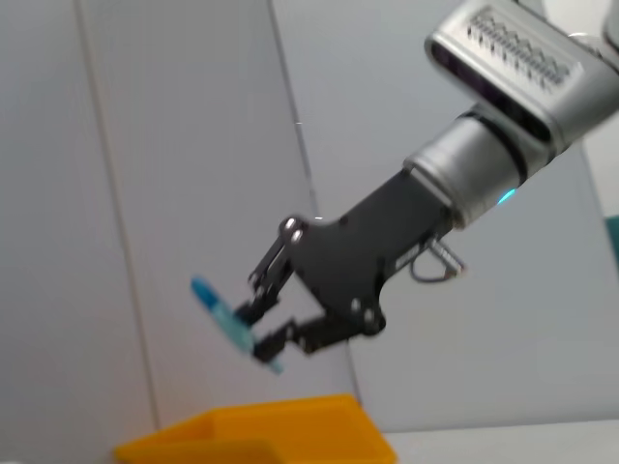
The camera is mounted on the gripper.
### does the point at (386,82) sit closer to the lens than the point at (615,130) does
Yes or no?
Yes.

### Tell me how far into the scene the point at (118,408) sits, measured from the camera.
56.3 centimetres.

### dist the point at (118,408) to the point at (615,130)?
182.3 centimetres.

### How much farther from the viewer is the point at (607,190) than the point at (28,62)?
130.8 centimetres.

### How far from the camera would you say the point at (308,199) is?
94.5 centimetres.

### Give me the depth of the point at (338,157).
93.6 centimetres.

### Roughly how far is the point at (607,190) from the point at (28,62) in the actual scene?
179.4 centimetres.

